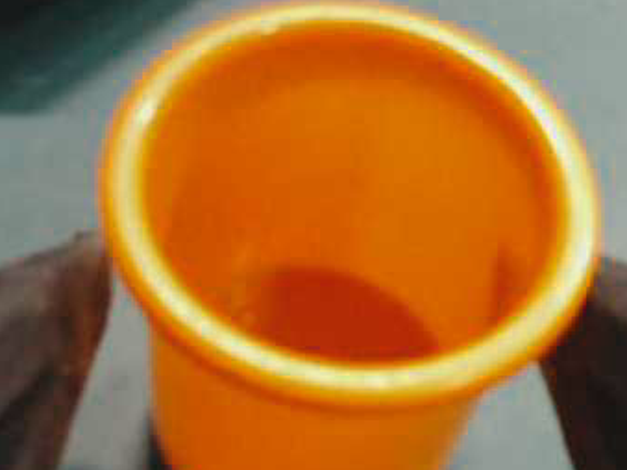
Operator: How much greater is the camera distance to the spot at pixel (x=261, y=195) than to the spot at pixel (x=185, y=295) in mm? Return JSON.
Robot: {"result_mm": 43}
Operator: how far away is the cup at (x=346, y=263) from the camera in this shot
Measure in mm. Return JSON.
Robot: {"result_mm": 180}
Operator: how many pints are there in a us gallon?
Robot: there are 8 pints in a us gallon.
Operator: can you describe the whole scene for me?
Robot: a bright orange cup with a rounded rim sits close to the camera, seen from above at an angle so you can look down inside it. dark gripper fingers are on either side of it, and the blurry background is a pale grey surface with a dark greenish patch in the top left corner.
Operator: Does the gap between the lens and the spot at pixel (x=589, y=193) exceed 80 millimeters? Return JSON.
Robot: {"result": true}
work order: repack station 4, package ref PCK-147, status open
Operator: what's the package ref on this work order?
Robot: the package ref is PCK-147.
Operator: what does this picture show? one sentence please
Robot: it shows a blurry close-up of an orange cup between two dark gripper fingers, over a pale grey surface.
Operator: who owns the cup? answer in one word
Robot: unknown
